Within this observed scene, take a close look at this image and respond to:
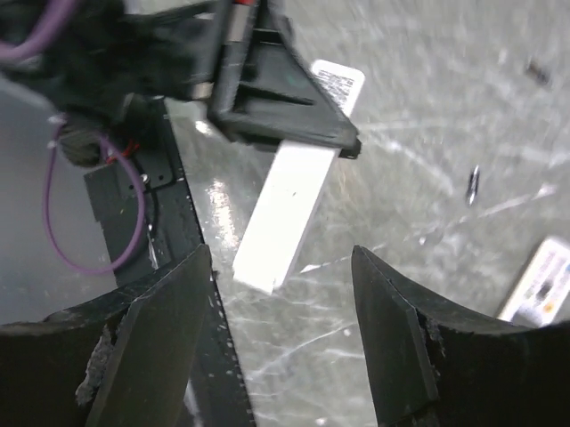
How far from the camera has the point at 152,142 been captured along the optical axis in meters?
0.45

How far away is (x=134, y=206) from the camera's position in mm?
443

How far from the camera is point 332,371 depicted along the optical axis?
41.3 cm

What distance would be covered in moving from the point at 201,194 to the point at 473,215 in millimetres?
337

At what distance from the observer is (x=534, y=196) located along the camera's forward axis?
0.42 m

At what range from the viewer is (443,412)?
0.216ft

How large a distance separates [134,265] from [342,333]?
26.8 cm

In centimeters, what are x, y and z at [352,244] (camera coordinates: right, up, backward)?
(7.4, -4.0, -42.8)

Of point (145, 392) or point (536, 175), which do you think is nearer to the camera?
point (145, 392)

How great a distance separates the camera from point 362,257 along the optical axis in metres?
0.13

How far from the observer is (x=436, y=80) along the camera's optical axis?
0.45 meters

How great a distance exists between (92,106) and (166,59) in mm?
122

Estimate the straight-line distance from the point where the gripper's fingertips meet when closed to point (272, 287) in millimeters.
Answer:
76

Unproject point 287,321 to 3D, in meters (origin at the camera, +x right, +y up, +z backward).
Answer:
(-0.005, -0.133, -0.422)

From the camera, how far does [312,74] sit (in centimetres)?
21.5

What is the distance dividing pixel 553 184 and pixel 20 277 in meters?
0.68

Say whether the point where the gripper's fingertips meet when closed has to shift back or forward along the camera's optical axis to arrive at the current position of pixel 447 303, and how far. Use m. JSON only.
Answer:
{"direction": "back", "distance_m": 0.062}

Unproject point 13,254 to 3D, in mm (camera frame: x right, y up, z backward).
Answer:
(-359, -56, -448)

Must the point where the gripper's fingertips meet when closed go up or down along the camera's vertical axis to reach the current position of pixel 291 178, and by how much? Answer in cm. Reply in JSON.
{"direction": "up", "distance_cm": 4.0}

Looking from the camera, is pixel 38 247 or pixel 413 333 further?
pixel 38 247

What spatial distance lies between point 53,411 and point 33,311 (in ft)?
1.59

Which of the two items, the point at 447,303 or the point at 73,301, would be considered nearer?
the point at 447,303

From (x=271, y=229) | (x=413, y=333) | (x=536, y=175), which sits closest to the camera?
(x=413, y=333)

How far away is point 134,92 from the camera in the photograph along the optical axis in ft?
0.87

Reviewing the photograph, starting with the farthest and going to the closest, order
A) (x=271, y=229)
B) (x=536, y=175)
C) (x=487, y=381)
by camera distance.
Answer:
(x=536, y=175) > (x=271, y=229) > (x=487, y=381)

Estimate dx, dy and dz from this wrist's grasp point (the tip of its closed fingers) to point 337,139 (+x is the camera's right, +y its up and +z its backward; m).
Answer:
(0.033, 0.062, -0.062)

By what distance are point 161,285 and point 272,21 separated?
181 millimetres
